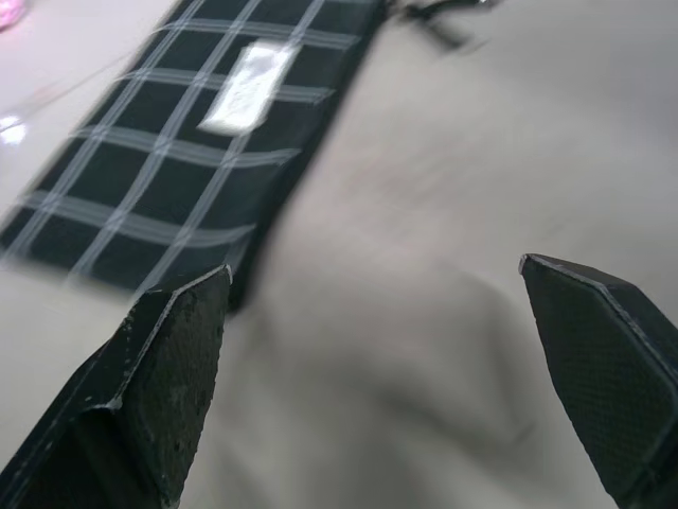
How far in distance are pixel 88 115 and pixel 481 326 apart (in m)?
0.224

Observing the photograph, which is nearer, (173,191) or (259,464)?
(259,464)

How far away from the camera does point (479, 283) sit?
12.6 cm

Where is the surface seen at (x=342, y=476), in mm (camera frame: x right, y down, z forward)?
(1, 56, 109)

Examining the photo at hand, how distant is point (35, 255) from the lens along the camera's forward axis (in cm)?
17.8

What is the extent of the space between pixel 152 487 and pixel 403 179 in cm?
12.5

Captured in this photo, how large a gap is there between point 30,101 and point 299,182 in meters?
0.218

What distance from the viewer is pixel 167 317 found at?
0.068 m

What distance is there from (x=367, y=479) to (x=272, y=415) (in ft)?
0.101

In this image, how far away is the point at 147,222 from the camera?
0.169m

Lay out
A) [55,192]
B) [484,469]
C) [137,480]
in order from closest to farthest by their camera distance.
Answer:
[137,480], [484,469], [55,192]

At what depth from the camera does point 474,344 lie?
0.117 meters

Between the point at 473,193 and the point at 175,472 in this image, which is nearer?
the point at 175,472

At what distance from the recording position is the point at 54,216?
0.185 metres

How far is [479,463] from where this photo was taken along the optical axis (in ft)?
0.338

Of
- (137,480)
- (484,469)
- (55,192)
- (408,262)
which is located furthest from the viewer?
(55,192)

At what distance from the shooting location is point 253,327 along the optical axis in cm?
13.6

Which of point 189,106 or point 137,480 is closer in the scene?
point 137,480

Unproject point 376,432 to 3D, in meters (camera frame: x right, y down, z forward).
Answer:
(0.010, 0.046, 0.113)

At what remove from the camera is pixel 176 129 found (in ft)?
0.626

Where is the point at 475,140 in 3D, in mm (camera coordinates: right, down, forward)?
(51, -45, 159)

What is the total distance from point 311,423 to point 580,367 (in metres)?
0.070

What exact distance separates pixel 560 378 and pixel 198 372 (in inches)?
2.83
